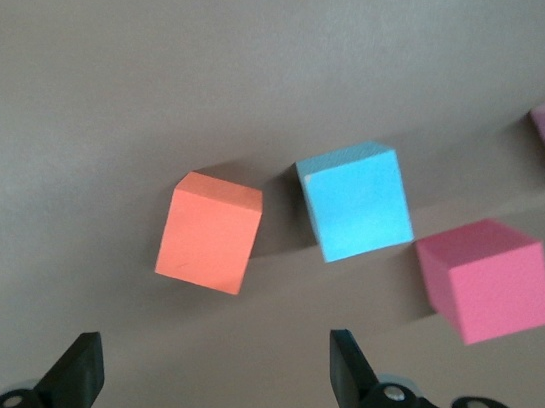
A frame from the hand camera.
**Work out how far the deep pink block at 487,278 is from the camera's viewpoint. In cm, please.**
That's 25.2 cm.

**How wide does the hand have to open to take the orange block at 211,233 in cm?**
Looks like 5.9 cm.

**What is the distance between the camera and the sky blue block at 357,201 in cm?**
The camera is 24.6 cm from the sky blue block at 357,201.

